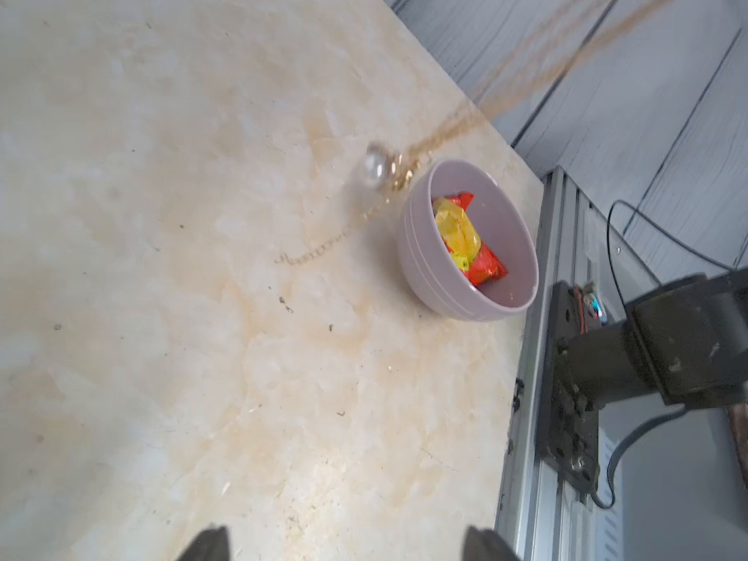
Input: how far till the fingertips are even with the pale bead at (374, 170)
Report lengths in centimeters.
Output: 29.1 cm
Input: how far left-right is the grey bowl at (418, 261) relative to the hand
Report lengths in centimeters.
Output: right: 5.6 cm
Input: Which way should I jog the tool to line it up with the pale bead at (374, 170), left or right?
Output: right
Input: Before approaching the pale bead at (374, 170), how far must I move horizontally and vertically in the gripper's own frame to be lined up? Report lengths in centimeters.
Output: right: 3.5 cm, up: 2.8 cm
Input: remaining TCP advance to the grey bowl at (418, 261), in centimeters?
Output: 19.3 cm
